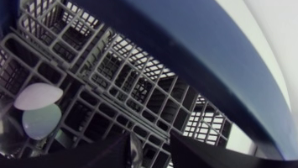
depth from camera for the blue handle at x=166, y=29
Estimated at 2.8 centimetres.
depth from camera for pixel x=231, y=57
Estimated at 3.4 centimetres.
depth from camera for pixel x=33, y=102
Estimated at 7.5 centimetres.
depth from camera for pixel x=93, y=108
Estimated at 11.3 centimetres.
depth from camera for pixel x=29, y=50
Estimated at 9.5 centimetres.
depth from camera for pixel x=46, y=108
Estimated at 9.1 centimetres.
